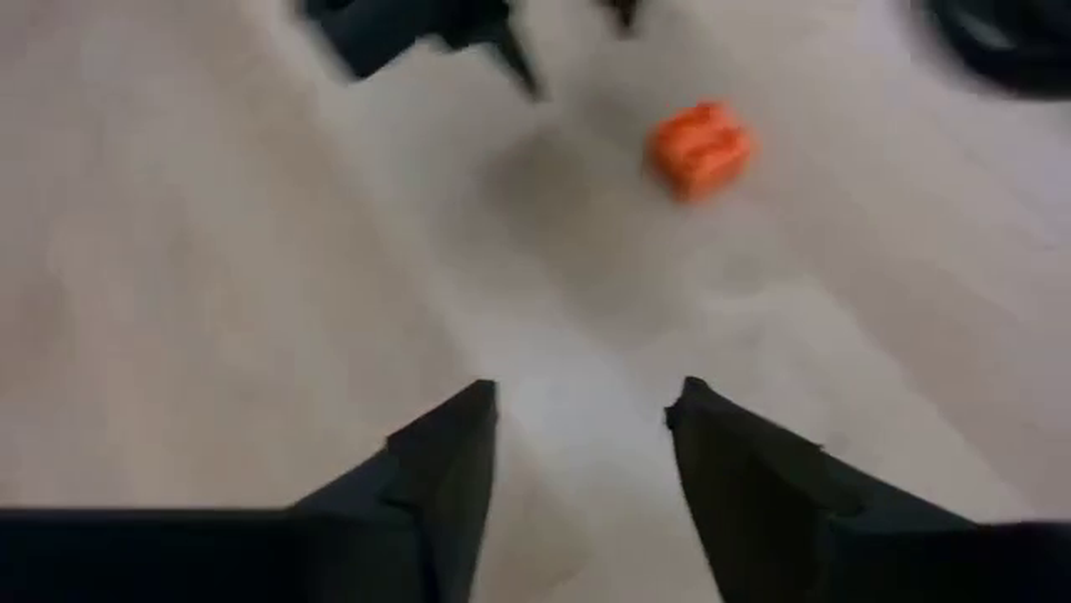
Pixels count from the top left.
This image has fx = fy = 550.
Input: Width across the orange block located at (x=700, y=144), please.
Output: Close to 0.038 metres.
Input: please estimate depth for the orange block located at (x=700, y=144)
Output: I'd estimate 0.231 metres.
